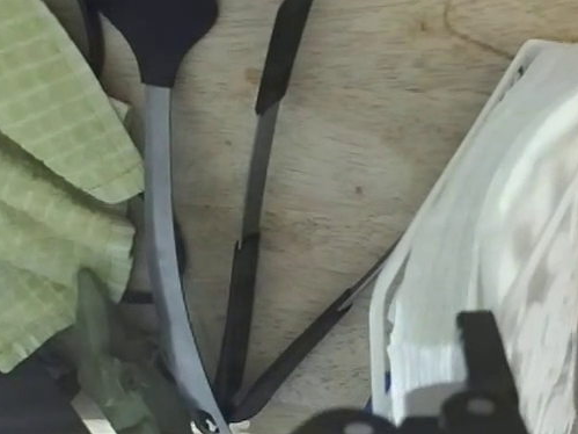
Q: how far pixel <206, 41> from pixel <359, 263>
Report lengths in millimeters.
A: Estimated: 122 millimetres.
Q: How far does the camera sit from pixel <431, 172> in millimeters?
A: 357 millimetres from the camera.
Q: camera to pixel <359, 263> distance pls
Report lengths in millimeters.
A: Close to 405 millimetres.
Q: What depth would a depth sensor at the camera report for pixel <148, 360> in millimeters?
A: Depth: 492 millimetres.
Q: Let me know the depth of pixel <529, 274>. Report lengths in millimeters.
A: I'd say 208 millimetres.
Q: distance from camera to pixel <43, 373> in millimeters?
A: Looks like 542 millimetres.
